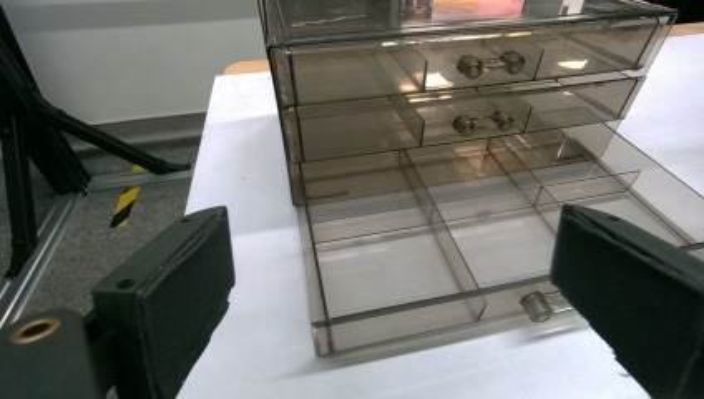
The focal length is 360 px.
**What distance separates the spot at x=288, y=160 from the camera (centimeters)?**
Looks like 21.0 cm.

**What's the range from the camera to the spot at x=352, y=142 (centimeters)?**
That's 21.1 cm.

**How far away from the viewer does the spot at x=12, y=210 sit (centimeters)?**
Roughly 94.7 cm.

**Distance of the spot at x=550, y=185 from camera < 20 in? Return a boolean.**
true

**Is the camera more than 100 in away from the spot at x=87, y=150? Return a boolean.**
false

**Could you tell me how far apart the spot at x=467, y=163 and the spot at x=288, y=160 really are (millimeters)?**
Straight line: 122 mm.

